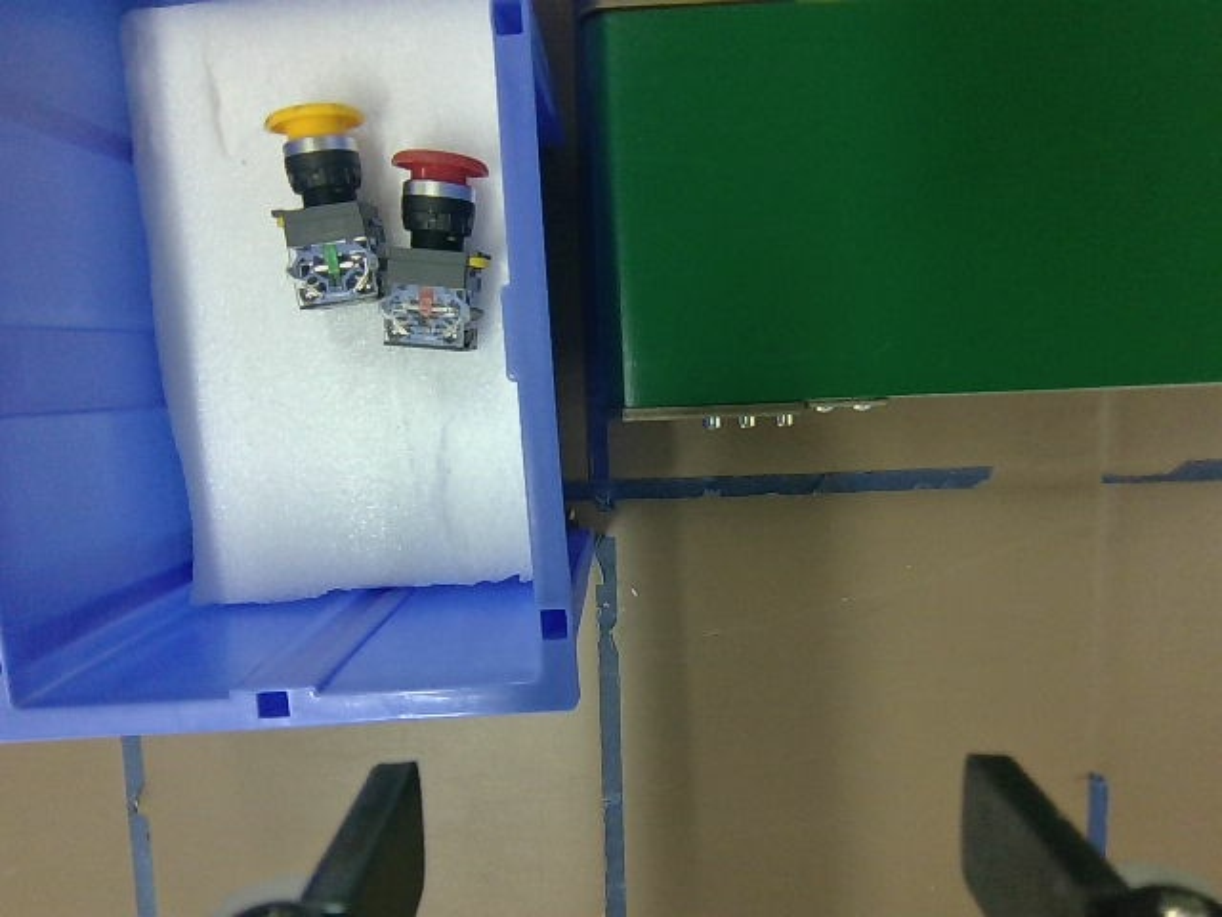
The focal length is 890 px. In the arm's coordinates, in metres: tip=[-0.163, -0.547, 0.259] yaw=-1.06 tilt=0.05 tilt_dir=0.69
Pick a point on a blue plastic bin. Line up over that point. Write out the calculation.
Blue plastic bin: pixel (107, 648)
Spot straight below the gripper: (651, 544)
Offset right in the picture ≈ -0.219 m
Offset up in the picture ≈ -0.026 m
Picture right, in the arm's axes = (cos(yaw), sin(yaw)) = (cos(-1.06), sin(-1.06)) = (0.489, -0.872)
Picture up, in the arm's axes = (-sin(yaw), cos(yaw)) = (0.872, 0.489)
Move = offset right × picture right + offset up × picture up = -0.219 × (0.489, -0.872) + (-0.026) × (0.872, 0.489) = (-0.130, 0.178) m
New position = tip + move = (-0.163, -0.547) + (-0.130, 0.178) = (-0.293, -0.369) m
Distance to move = √((-0.130)² + 0.178²) = 0.220 m
Lined up to begin with (within 0.02 m)? 0.220 ≥ 0.02, so no
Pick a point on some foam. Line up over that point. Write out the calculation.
Foam: pixel (350, 463)
Spot straight below the gripper: (651, 544)
Offset right in the picture ≈ -0.134 m
Offset up in the picture ≈ 0.043 m
Picture right, in the arm's axes = (cos(yaw), sin(yaw)) = (cos(-1.06), sin(-1.06)) = (0.489, -0.872)
Picture up, in the arm's axes = (-sin(yaw), cos(yaw)) = (0.872, 0.489)
Move = offset right × picture right + offset up × picture up = -0.134 × (0.489, -0.872) + 0.043 × (0.872, 0.489) = (-0.028, 0.138) m
New position = tip + move = (-0.163, -0.547) + (-0.028, 0.138) = (-0.191, -0.409) m
Distance to move = √((-0.028)² + 0.138²) = 0.141 m
Lined up to begin with (within 0.02 m)? 0.141 ≥ 0.02, so no
